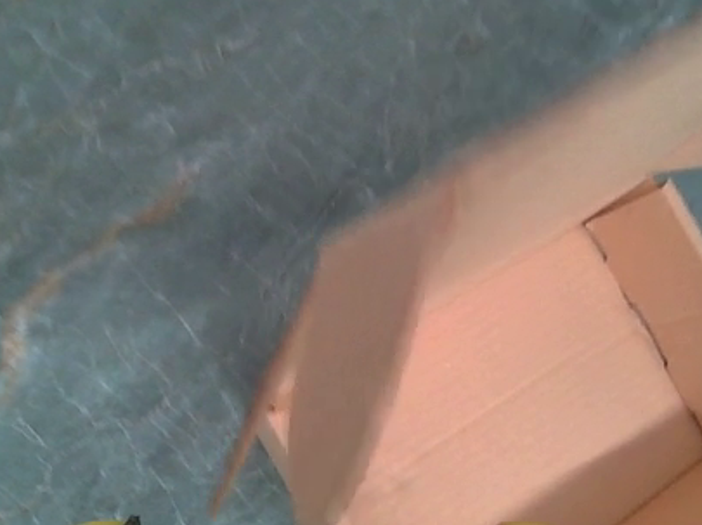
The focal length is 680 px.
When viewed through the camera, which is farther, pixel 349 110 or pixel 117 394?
pixel 349 110

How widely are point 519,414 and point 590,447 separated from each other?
30 millimetres

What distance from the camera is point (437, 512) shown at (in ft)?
0.739

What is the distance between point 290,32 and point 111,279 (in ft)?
0.363

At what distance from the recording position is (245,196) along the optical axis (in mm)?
233

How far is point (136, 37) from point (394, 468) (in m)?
0.171

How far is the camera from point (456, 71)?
0.875ft

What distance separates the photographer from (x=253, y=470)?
0.701ft

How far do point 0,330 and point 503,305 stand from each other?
16.9cm

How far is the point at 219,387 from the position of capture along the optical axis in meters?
0.216

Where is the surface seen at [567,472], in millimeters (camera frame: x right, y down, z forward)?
(76, 74, 241)

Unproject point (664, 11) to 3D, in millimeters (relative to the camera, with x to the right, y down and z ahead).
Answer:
(132, -106, 302)

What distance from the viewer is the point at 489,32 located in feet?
0.902

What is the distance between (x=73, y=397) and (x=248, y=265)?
70 mm

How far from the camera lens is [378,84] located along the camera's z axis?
0.256m

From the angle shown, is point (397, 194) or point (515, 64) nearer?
point (397, 194)

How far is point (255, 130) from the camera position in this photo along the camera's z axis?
0.784 feet

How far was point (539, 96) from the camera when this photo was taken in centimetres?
27.5

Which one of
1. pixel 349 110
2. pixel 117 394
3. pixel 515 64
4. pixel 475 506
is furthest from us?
pixel 515 64

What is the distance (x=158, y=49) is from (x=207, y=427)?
130mm

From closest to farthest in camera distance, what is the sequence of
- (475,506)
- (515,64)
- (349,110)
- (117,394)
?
(117,394) < (475,506) < (349,110) < (515,64)

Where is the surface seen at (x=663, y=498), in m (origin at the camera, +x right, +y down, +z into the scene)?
(0.112, 0.085, 0.247)

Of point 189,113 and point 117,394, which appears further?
point 189,113
